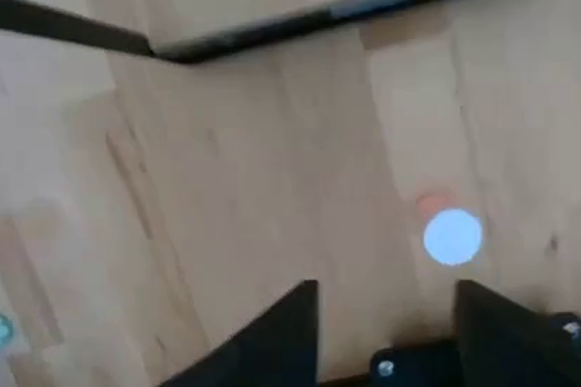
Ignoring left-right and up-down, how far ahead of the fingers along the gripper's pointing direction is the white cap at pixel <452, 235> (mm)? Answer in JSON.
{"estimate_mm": 96}

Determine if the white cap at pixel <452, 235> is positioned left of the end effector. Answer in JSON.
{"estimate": false}

